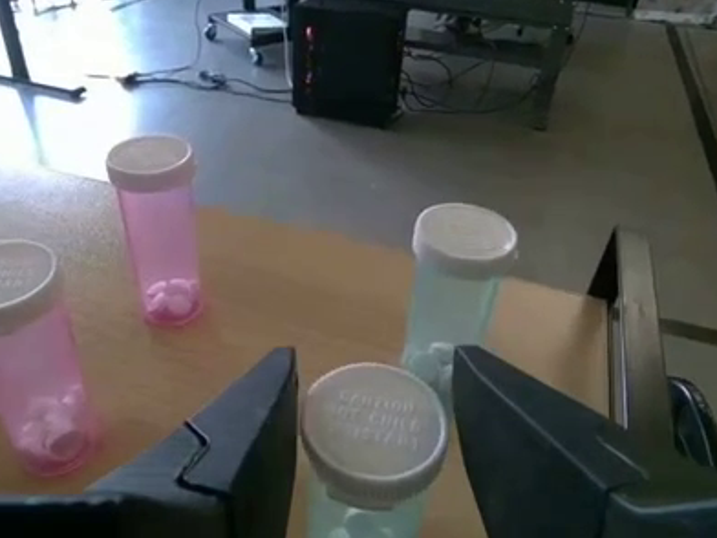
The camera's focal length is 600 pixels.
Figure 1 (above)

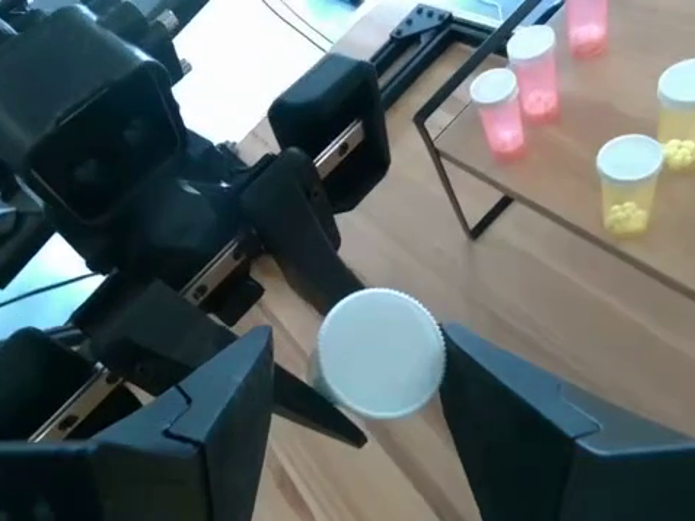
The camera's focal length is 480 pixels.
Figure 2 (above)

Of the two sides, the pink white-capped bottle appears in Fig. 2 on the right.
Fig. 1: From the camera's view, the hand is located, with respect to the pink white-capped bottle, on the right.
